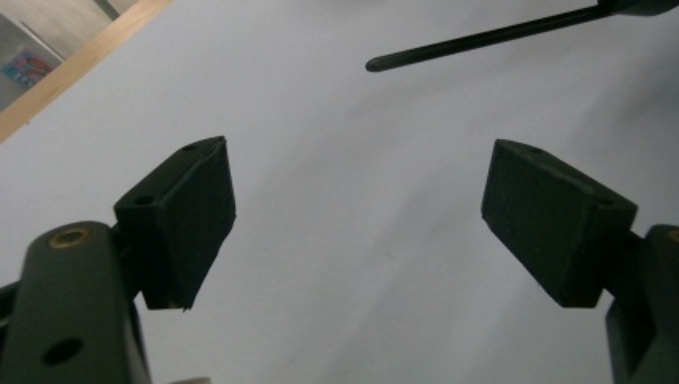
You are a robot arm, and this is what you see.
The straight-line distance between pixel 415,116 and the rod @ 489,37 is 8.1 cm.
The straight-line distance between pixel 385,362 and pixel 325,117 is 15.5 cm.
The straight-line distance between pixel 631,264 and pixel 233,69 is 28.7 cm.
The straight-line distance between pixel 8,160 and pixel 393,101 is 34.1 cm.
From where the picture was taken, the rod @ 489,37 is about 14.3 cm away.
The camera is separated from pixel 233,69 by 28.7 cm.
